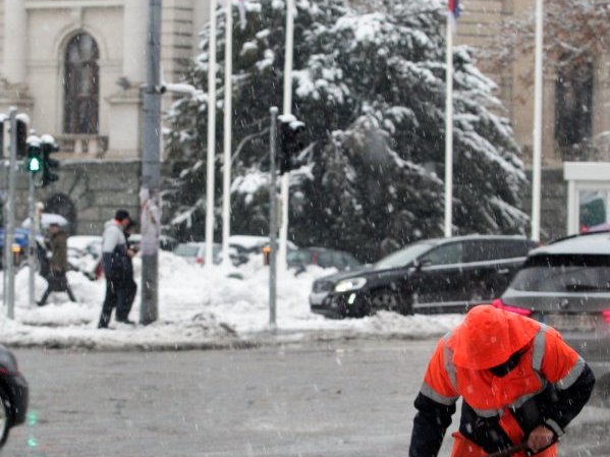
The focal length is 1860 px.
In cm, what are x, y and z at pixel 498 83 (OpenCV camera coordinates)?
(578, -432, 5554)

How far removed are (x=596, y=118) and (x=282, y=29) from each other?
12.4 m

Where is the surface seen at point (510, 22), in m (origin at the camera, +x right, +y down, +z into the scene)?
(4.87, -4.87, 44.00)

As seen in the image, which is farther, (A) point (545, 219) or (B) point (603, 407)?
(A) point (545, 219)

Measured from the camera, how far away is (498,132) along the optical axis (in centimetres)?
5052

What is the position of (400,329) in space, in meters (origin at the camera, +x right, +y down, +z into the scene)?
(1.38, 1.45, 26.77)

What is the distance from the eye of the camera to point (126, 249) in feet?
86.6

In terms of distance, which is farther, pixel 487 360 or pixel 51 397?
pixel 51 397

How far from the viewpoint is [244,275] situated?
1534 inches

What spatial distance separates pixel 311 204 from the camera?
162 ft

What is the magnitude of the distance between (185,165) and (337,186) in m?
6.65

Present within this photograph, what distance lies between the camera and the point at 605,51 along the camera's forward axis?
4355 cm

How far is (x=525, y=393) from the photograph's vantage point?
7.07 meters

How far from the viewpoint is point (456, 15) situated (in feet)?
135

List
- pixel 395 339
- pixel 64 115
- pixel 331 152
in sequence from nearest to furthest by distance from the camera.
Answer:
pixel 395 339 < pixel 331 152 < pixel 64 115

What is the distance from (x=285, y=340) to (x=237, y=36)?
1027 inches

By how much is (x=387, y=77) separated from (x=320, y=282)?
66.5ft

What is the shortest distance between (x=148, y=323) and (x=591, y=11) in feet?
51.4

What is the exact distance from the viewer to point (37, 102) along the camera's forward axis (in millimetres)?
57291

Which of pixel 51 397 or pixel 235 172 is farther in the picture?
pixel 235 172

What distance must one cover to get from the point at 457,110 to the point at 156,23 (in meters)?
23.9

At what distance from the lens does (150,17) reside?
87.8 feet

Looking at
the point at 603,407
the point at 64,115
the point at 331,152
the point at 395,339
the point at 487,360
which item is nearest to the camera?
the point at 487,360
